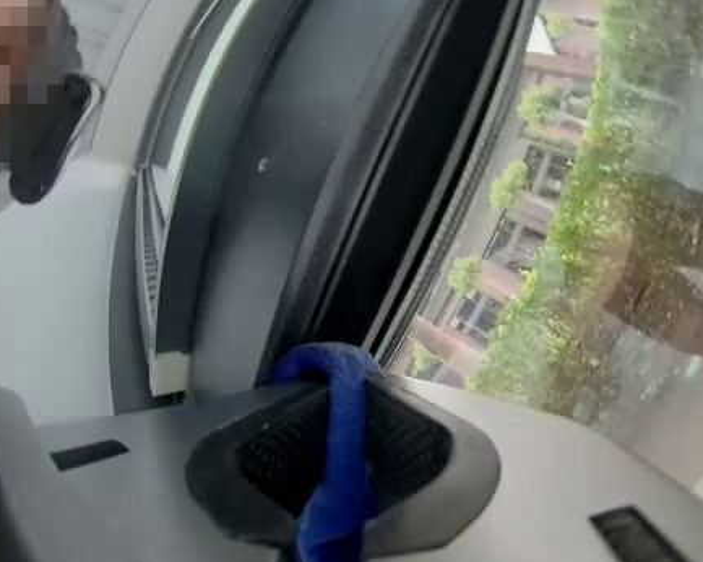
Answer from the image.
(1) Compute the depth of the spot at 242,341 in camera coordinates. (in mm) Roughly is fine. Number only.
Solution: 89
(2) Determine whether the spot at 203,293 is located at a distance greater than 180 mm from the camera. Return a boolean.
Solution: false
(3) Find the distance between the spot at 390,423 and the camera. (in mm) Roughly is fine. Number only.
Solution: 88
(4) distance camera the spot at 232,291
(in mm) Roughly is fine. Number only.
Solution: 94
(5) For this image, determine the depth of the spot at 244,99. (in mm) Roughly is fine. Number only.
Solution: 87
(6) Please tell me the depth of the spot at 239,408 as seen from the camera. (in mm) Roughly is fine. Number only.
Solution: 72
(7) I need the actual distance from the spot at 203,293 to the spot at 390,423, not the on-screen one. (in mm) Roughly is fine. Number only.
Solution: 106
